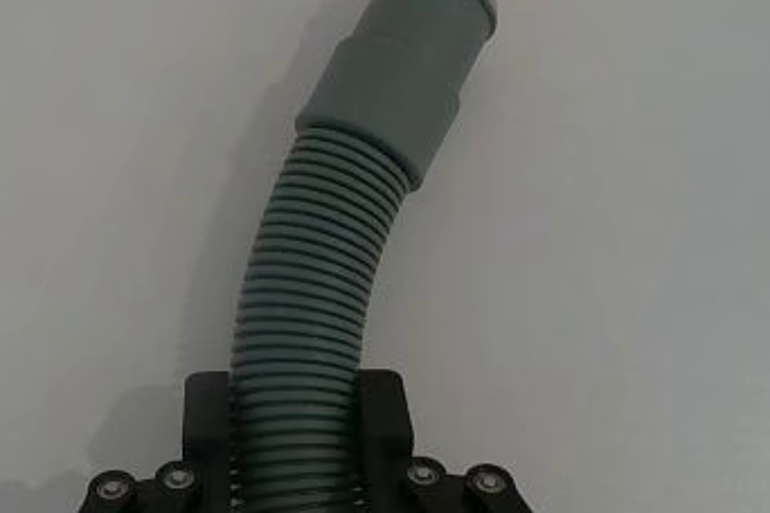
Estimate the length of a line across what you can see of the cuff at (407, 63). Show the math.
Real span: about 2.3 cm
Endpoints: (351, 33), (461, 91)
Span in the image = sqrt((461 - 351)^2 + (91 - 33)^2) = 124 px
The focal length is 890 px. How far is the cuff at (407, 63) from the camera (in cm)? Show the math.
Depth = focal length * real span / span in the image = 890 * 2.3 / 124 = 16.5 cm
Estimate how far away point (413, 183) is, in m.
0.16
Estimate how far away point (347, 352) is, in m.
0.16
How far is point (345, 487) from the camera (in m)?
0.15
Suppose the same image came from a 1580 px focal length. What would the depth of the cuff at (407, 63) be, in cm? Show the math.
Depth = focal length * real span / span in the image = 1580 * 2.3 / 124 = 29.3 cm
